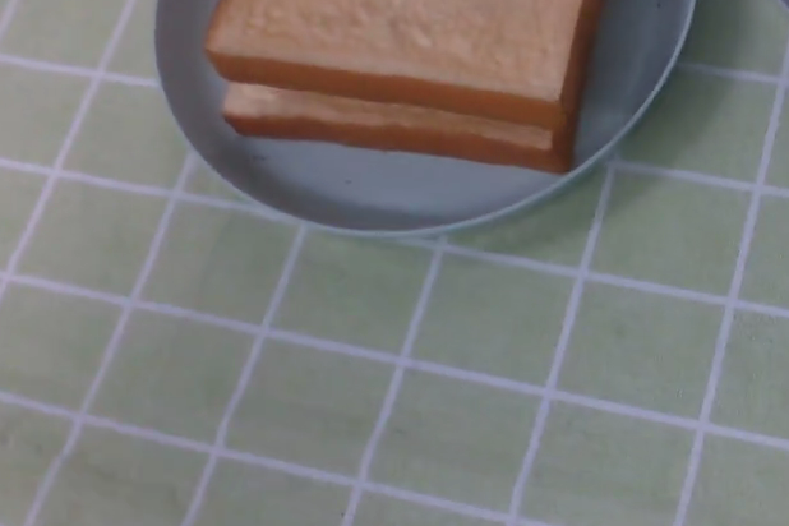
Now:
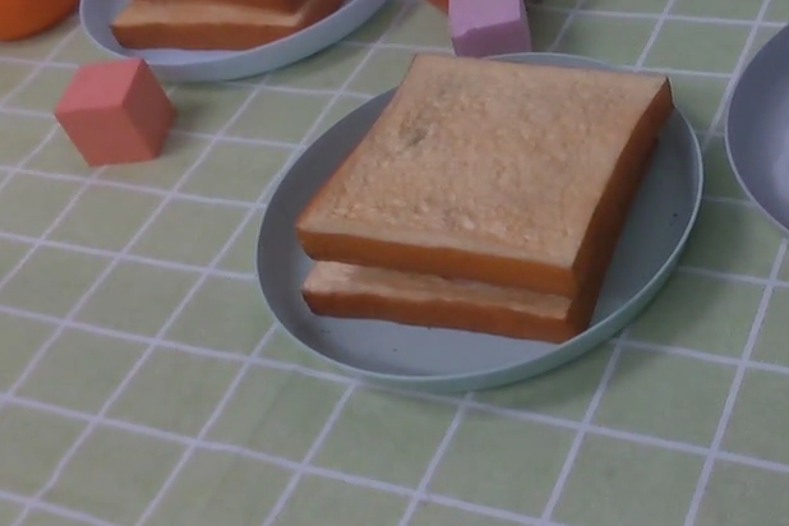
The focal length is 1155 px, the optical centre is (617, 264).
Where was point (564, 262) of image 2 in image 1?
[550, 94]
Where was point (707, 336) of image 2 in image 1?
[714, 154]
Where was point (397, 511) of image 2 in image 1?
[382, 382]
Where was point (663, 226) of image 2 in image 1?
[649, 7]
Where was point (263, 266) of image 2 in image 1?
[166, 71]
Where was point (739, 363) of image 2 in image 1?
[754, 188]
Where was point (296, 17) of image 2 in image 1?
out of view
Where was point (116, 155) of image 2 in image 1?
out of view
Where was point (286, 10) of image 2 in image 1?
out of view
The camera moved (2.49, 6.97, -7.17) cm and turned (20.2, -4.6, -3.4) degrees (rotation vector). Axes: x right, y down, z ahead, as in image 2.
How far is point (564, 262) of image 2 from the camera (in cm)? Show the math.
In image 1: (550, 94)
Lens distortion: small
Corrected for the turn = (550, 94) rotated by (-20.2, 4.6, 3.4) degrees = (642, 505)
Shift in y = 505 - 262 = 243 px
Pixels from centre = 505 - 264 = 241 px
Depth = (focal length · move down - pixels from centre · move ahead) / shift = (1155 · 6.97 - 241 · (-7.17)) / 243 = (8050.35 - (-1727.97)) / 243 = 9778.32 / 243 = 40.2 cm
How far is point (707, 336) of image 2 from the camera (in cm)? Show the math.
In image 1: (714, 154)
Lens distortion: small
Corrected for the turn = (714, 154) rotated by (-20.2, 4.6, 3.4) degrees = (808, 579)
Shift in y = 579 - 336 = 243 px
Pixels from centre = 579 - 264 = 315 px
Depth = (focal length · move down - pixels from centre · move ahead) / shift = (1155 · 6.97 - 315 · (-7.17)) / 243 = (8050.35 - (-2258.55)) / 243 = 10308.9 / 243 = 42.4 cm
